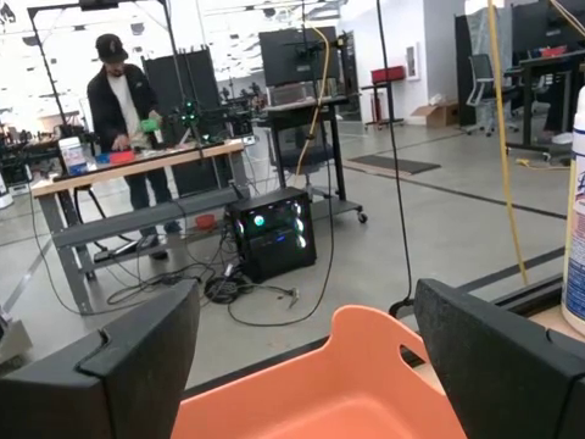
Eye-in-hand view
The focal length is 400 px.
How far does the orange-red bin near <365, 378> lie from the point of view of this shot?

~1.0 ft

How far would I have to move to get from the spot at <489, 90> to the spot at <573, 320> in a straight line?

~15.7 ft

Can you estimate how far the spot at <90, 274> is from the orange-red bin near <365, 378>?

~8.6 ft

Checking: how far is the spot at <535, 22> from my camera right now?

~11.6 ft

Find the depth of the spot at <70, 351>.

~0.2 ft

